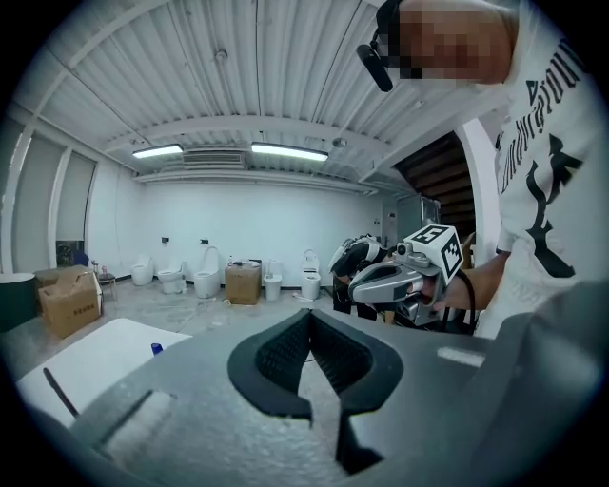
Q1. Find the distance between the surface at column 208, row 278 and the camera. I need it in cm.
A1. 250cm.

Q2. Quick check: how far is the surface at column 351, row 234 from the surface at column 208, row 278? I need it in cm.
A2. 353cm.

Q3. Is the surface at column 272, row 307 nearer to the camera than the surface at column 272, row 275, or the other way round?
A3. The surface at column 272, row 307.

